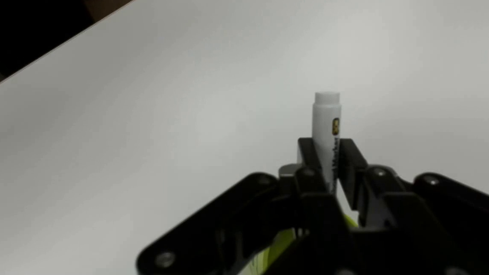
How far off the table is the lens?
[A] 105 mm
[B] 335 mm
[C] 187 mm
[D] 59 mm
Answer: B
